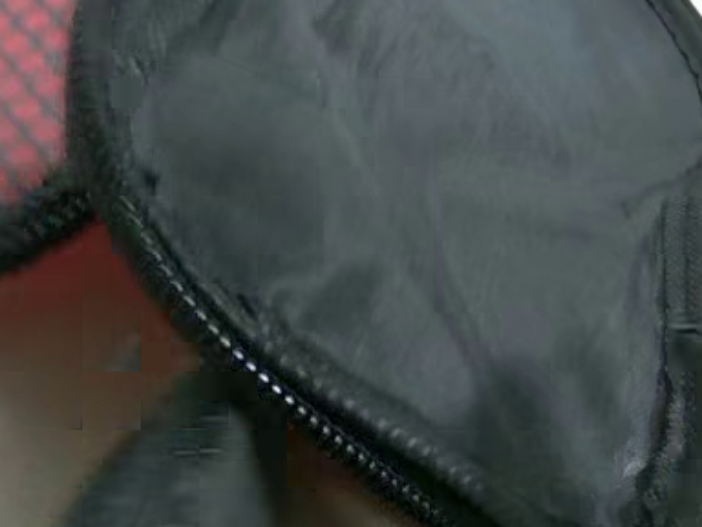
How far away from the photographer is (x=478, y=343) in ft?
0.37

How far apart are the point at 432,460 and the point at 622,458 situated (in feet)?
0.15

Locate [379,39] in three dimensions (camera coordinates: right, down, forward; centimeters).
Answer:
(0.6, -4.6, 15.0)

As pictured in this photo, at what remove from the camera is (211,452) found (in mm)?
71

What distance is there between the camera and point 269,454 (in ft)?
0.27

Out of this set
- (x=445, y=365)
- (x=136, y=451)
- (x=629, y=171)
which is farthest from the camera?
(x=629, y=171)

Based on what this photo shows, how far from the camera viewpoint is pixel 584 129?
0.17m

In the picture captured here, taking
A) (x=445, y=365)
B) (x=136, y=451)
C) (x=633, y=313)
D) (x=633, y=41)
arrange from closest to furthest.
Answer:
(x=136, y=451)
(x=445, y=365)
(x=633, y=313)
(x=633, y=41)

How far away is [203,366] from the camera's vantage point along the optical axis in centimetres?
7.9

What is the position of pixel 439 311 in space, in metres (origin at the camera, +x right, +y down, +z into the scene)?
(0.014, 0.008, 0.113)

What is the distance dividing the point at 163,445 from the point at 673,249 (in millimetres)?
127

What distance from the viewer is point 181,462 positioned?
0.07m

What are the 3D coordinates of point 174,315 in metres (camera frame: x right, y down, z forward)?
(-0.018, 0.006, 0.078)

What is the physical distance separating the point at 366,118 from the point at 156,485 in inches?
3.28

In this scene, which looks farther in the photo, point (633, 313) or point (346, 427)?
point (633, 313)

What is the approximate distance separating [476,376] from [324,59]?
6.5 centimetres

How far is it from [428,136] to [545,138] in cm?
3.5

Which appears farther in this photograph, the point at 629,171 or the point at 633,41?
the point at 633,41

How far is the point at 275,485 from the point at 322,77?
0.248 feet

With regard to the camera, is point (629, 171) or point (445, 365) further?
point (629, 171)

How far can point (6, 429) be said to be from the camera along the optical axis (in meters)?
0.09

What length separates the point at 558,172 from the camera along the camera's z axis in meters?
0.15

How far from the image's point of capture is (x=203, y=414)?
7.5 centimetres
